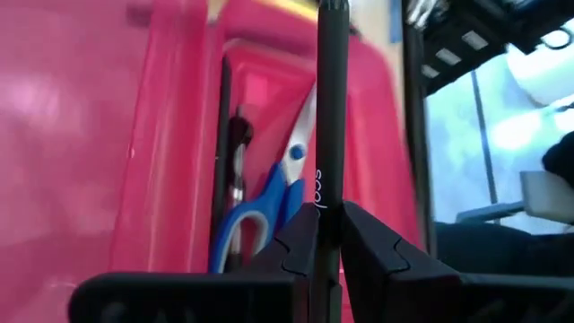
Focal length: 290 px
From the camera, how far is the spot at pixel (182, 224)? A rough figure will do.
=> 13 centimetres from the camera.
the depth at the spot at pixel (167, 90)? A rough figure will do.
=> Its depth is about 16 centimetres.
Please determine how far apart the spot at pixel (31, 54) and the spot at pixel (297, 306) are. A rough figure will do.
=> 20 centimetres or so.
